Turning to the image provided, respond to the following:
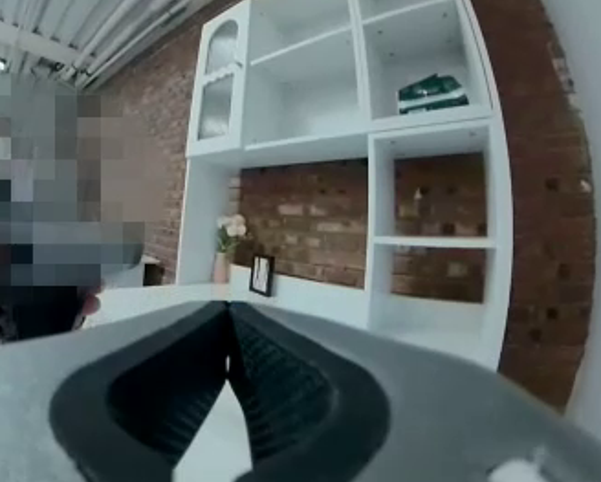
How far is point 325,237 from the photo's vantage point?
1.113 m

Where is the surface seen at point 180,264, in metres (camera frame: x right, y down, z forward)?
(-0.470, 0.112, 1.064)

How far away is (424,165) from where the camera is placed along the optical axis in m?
0.920

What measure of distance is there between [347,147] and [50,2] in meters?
3.384

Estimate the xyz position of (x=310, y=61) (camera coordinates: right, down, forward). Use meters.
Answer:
(0.063, -0.628, 0.865)

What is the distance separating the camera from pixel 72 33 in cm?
194.5

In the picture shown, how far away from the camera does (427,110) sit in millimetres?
617

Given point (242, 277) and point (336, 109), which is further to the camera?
point (242, 277)

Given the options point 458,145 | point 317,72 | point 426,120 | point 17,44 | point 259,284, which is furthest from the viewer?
point 17,44

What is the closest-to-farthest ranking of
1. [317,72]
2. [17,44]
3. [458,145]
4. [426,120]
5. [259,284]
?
[426,120], [458,145], [317,72], [259,284], [17,44]

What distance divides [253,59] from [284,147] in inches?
15.84

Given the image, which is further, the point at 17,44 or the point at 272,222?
the point at 17,44

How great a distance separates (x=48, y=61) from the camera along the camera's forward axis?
2371mm

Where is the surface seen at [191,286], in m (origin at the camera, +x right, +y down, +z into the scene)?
(-0.432, 0.201, 1.099)

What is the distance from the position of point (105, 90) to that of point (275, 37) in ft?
9.383

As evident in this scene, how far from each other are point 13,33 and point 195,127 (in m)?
3.479

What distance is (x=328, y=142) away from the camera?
77.9 cm

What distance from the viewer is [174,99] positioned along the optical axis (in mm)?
1663

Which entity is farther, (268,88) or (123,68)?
(123,68)

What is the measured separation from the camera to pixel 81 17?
1.721m

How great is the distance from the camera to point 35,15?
4.865 ft

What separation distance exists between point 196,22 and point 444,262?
7.199 feet

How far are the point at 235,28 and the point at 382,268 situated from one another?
1062mm
